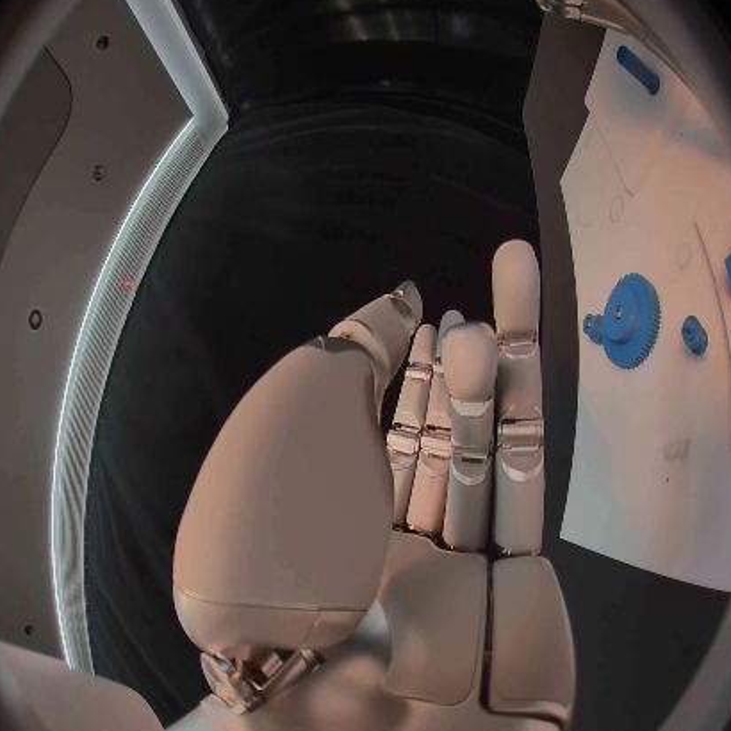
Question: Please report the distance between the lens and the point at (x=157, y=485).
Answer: Looks like 25.4 inches.

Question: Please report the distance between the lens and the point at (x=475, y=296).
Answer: Looks like 22.4 inches.

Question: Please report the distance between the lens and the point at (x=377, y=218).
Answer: Looks like 26.9 inches.

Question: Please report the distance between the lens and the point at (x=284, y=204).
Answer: Looks like 30.9 inches.

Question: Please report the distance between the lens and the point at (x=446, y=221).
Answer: Looks like 24.9 inches.

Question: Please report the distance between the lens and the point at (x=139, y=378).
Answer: Looks like 30.4 inches.

